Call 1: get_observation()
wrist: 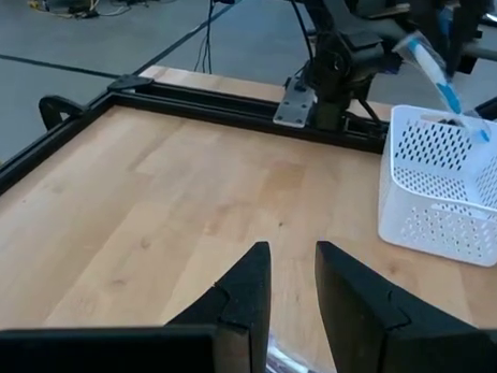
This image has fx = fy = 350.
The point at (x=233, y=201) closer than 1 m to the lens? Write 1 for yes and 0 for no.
1

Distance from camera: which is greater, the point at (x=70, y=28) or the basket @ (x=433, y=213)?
the point at (x=70, y=28)

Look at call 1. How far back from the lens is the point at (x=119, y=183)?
0.448 m

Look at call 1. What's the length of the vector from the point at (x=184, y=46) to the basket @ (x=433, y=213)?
3.271 m

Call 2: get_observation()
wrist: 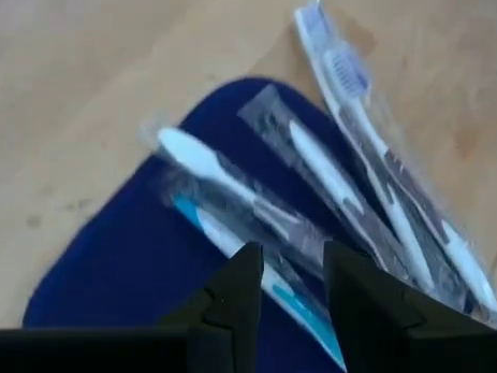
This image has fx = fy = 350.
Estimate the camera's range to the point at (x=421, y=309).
0.062 m

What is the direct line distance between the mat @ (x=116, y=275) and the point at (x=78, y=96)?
0.087 m

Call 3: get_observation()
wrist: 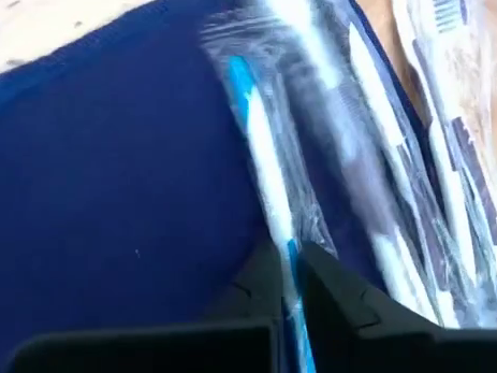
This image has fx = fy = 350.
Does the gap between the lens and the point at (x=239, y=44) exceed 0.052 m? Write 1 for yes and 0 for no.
1

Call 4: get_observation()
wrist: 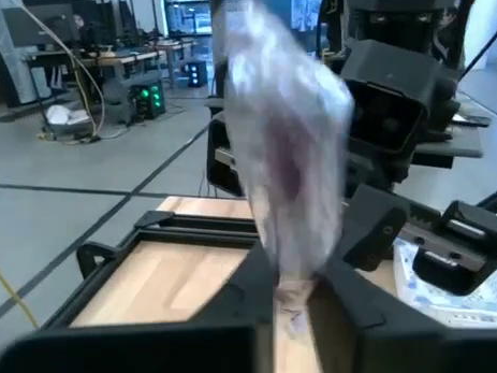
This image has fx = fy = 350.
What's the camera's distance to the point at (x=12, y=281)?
1.915 m

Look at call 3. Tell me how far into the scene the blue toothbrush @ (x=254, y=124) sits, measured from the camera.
0.099 m

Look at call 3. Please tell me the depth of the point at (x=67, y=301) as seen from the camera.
0.077 m

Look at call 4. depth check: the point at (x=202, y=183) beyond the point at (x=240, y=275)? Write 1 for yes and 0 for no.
1

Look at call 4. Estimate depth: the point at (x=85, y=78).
4.373 m

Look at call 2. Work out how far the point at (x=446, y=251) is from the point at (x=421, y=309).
0.151 m

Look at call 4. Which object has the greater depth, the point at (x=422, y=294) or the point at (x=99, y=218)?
the point at (x=99, y=218)

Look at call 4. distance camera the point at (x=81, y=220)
2.477 m

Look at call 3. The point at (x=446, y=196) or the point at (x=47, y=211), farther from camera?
the point at (x=446, y=196)

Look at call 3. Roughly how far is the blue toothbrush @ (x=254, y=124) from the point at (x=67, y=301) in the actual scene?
0.064 m

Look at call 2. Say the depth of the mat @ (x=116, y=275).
0.152 m

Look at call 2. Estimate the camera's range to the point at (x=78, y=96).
0.170 m

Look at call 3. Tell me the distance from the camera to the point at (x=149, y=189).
0.085 m

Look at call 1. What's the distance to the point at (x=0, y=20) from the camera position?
3.556 m

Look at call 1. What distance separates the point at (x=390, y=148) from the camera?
0.394 m

